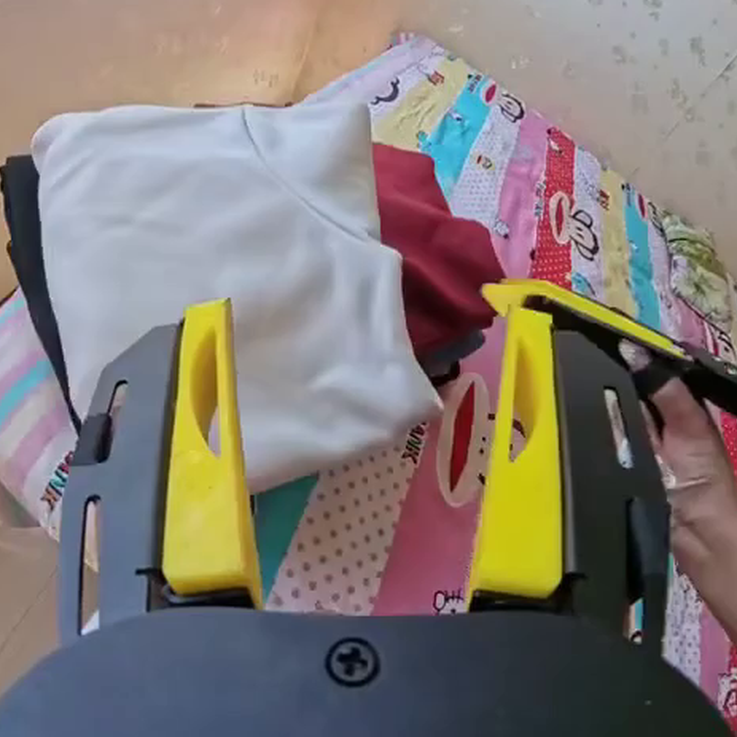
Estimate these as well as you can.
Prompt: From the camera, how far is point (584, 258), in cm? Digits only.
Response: 107.5

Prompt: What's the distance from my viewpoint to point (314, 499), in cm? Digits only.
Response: 54.9

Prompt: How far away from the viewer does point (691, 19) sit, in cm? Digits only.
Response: 94.4

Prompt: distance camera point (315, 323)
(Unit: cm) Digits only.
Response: 42.1

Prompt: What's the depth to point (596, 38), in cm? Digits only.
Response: 114.5

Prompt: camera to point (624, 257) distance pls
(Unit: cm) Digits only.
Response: 118.0

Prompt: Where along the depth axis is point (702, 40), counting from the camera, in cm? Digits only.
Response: 97.5

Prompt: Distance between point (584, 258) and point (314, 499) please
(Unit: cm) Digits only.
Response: 93.6

